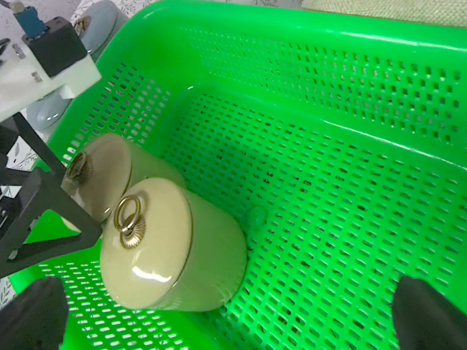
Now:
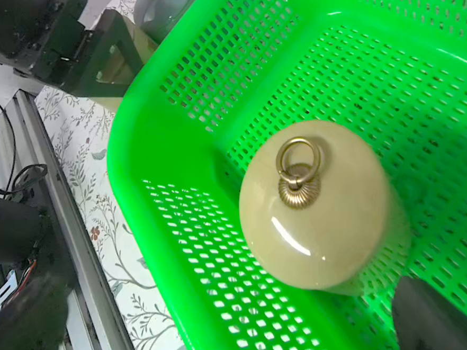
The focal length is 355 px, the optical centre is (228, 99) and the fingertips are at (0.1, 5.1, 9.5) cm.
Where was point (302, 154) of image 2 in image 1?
[130, 207]
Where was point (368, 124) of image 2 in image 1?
[227, 169]
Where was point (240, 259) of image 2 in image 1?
[126, 310]
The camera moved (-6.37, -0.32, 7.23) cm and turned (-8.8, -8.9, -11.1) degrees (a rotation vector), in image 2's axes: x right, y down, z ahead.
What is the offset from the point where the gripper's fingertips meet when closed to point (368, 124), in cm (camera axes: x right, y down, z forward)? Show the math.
Match in image 1: (227, 169)
Lens distortion: small
With the camera's turn undone = (227, 169) rotated by (8.8, 8.9, 11.1) degrees = (274, 118)
Disparity in x = 274 − 368 = -94 px
Pixels from centre = 274 − 228 = 46 px
Depth = (focal length × move right − pixels from centre × move ahead) ÷ disparity = (355 × (-6.37) − 46 × 7.23) ÷ (-94) = (-2261.35 − 332.58) ÷ (-94) = -2593.93 ÷ (-94) = 27.6 cm
Right of the camera = (x − centre x) × depth ÷ focal length = (368 − 228) × 27.6 ÷ 355 = 10.9 cm
Down from the camera = (y − centre y) × depth ÷ focal length = (124 − 99) × 27.6 ÷ 355 = 1.9 cm
From the fingertips = (right, down, depth) − fingertips = (10.9, 1.9, 27.6) − (0.1, 5.1, 9.5) = (10.8, -3.2, 18.1) cm
Is that point where the fingertips would close? no
